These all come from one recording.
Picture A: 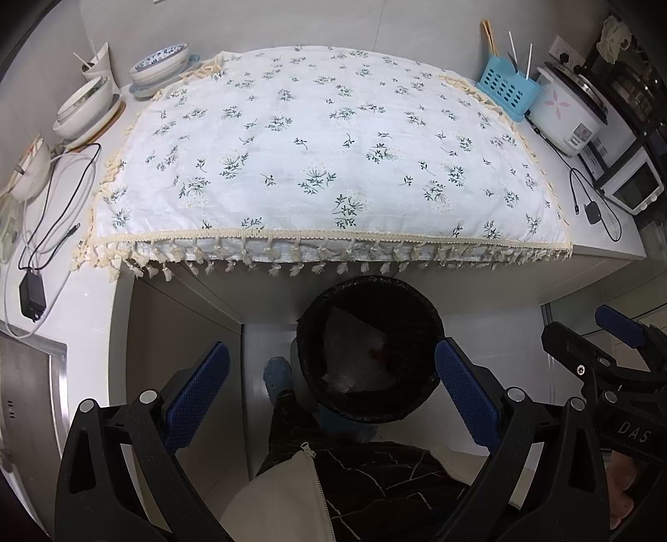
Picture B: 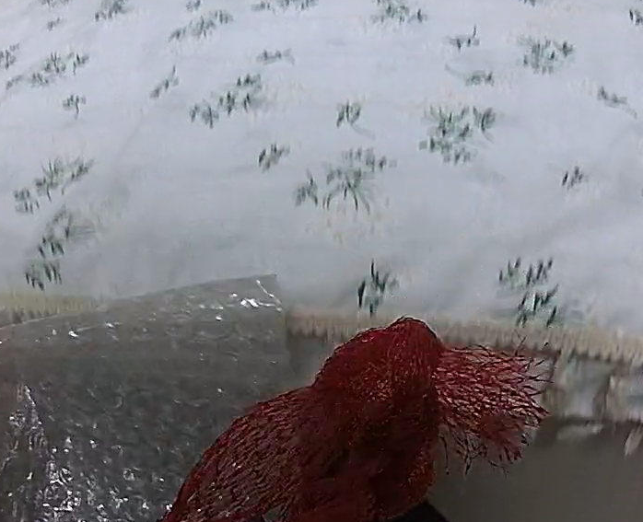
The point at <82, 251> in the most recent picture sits 234mm from the camera.
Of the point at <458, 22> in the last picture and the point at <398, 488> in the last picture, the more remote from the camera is the point at <458, 22> in the last picture.
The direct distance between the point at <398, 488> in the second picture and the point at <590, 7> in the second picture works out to 382mm.
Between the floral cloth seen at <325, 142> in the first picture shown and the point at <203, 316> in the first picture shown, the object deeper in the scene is the point at <203, 316> in the first picture shown.
